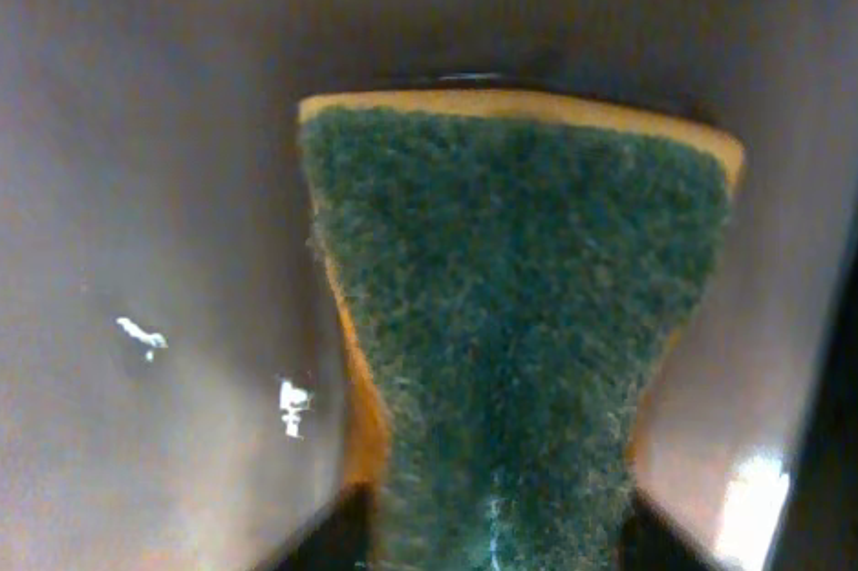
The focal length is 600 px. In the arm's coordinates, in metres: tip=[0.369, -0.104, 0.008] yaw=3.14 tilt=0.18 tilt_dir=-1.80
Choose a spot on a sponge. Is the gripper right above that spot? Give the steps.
Sponge: pixel (524, 209)
Where the gripper would land: (490, 515)
Gap right in the picture ≈ 0.004 m
Gap up in the picture ≈ 0.049 m
Picture right, in the arm's axes = (cos(yaw), sin(yaw)) = (cos(3.14), sin(3.14)) = (-1.000, 0.002)
Picture up, in the arm's axes = (-sin(yaw), cos(yaw)) = (-0.002, -1.000)
Move = gap right × picture right + gap up × picture up = 0.004 × (-1.000, 0.002) + 0.049 × (-0.002, -1.000) = (-0.004, -0.049) m
New position = tip + move = (0.369, -0.104) + (-0.004, -0.049) = (0.365, -0.153) m
Distance to move = √((-0.004)² + (-0.049)²) = 0.049 m
Lined up (within 0.02 m)? 0.049 ≥ 0.02, so no
